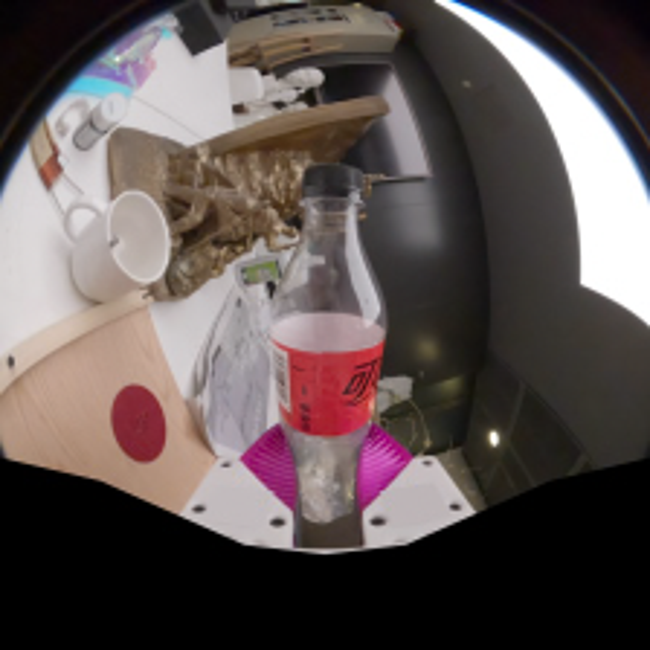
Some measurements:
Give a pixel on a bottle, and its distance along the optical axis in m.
(326, 335), 0.09 metres
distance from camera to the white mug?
Depth: 0.20 metres.
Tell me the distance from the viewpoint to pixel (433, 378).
It's roughly 2.81 metres from the lens.
